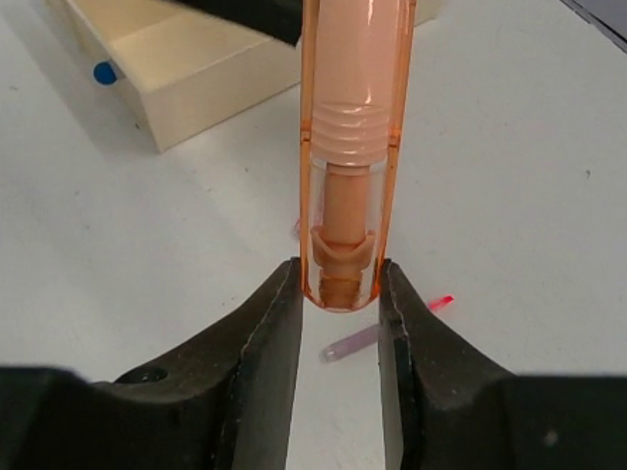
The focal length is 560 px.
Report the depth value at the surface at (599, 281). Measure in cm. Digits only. 43.4
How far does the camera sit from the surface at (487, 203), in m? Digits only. 0.469
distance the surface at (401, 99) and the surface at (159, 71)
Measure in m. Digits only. 0.445
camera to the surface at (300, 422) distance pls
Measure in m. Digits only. 0.375
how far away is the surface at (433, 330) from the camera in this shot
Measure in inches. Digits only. 3.8
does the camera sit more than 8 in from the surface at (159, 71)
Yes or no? yes
